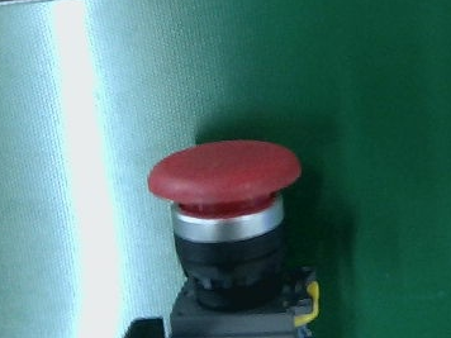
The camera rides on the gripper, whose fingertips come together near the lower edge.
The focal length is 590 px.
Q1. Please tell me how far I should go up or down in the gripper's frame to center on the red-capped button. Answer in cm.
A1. Jog 4.5 centimetres up.

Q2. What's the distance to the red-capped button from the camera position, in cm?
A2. Maybe 14.2 centimetres.

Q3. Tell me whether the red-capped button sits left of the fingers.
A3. yes

